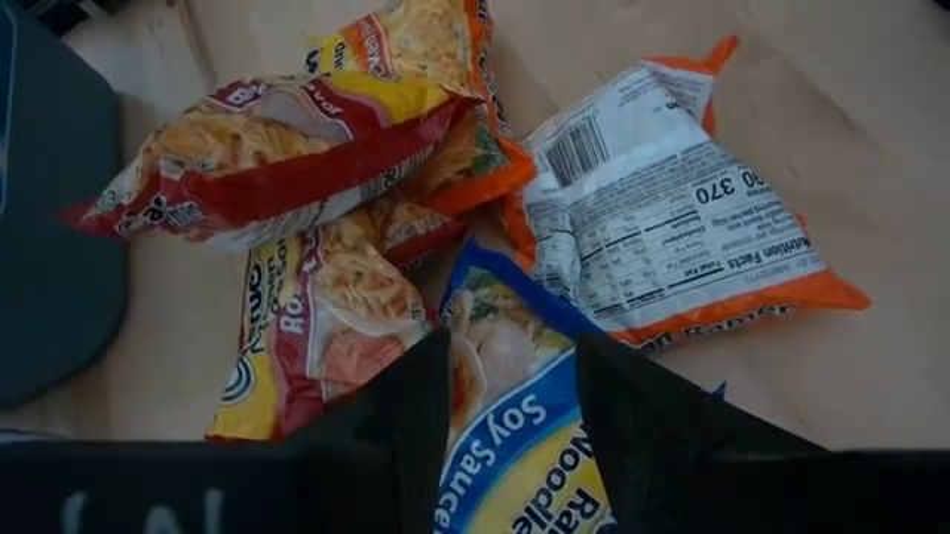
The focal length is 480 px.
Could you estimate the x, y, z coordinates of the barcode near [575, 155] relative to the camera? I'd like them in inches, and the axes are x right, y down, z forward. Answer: [1.5, -1.9, 7.7]
